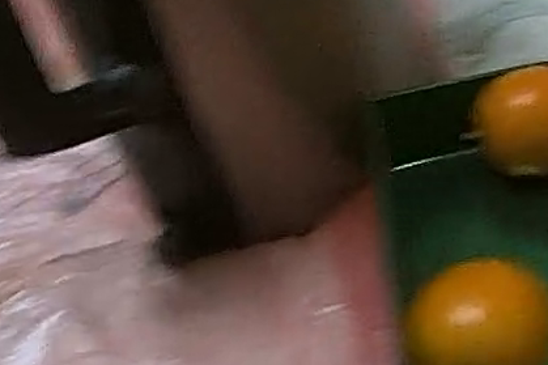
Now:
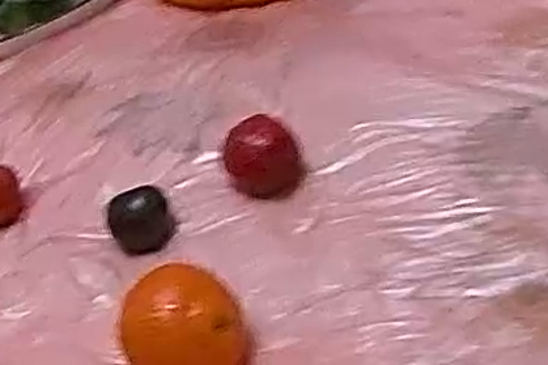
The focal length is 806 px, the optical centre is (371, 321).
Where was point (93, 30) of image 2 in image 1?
out of view
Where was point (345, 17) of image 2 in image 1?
out of view
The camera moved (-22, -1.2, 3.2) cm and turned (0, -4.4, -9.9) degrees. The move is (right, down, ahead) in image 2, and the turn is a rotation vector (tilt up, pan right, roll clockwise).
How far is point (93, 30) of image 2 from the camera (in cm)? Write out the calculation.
In image 1: out of view, so can't triangulate
Depth by eye ≈ 50.6 cm
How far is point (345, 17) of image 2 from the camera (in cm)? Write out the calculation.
In image 1: out of view, so can't triangulate
Depth by eye ≈ 45.9 cm
